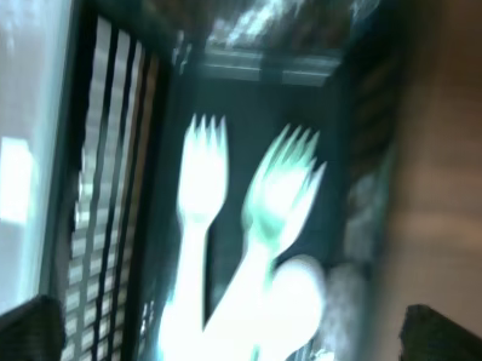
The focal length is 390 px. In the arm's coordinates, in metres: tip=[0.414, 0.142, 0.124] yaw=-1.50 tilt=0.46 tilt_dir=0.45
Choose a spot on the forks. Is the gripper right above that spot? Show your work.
Forks: pixel (199, 178)
Where the gripper would land: (272, 248)
Gap right in the image ~ -0.043 m
Gap up in the image ~ 0.039 m
Image right, in the arm's axes = (cos(yaw), sin(yaw)) = (cos(-1.50), sin(-1.50)) = (0.071, -0.997)
Image up, in the arm's axes = (-sin(yaw), cos(yaw)) = (0.997, 0.071)
Move = gap right * image right + gap up * image up = -0.043 * (0.071, -0.997) + 0.039 * (0.997, 0.071) = (0.036, 0.046) m
Goal = tip + move = (0.414, 0.142) + (0.036, 0.046) = (0.450, 0.188) m
Length of the move = sqrt(0.036**2 + 0.046**2) = 0.058 m
Lined up (within 0.02 m)? 0.058 >= 0.02, so no
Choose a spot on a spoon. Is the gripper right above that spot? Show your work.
Spoon: pixel (287, 298)
Where the gripper would land: (272, 248)
Gap right in the image ~ 0.008 m
Gap up in the image ~ -0.027 m
Image right, in the arm's axes = (cos(yaw), sin(yaw)) = (cos(-1.50), sin(-1.50)) = (0.071, -0.997)
Image up, in the arm's axes = (-sin(yaw), cos(yaw)) = (0.997, 0.071)
Move = gap right * image right + gap up * image up = 0.008 * (0.071, -0.997) + (-0.027) * (0.997, 0.071) = (-0.026, -0.010) m
Goal = tip + move = (0.414, 0.142) + (-0.026, -0.010) = (0.388, 0.132) m
Length of the move = sqrt((-0.026)**2 + (-0.010)**2) = 0.028 m
Lined up (within 0.02 m)? 0.028 >= 0.02, so no
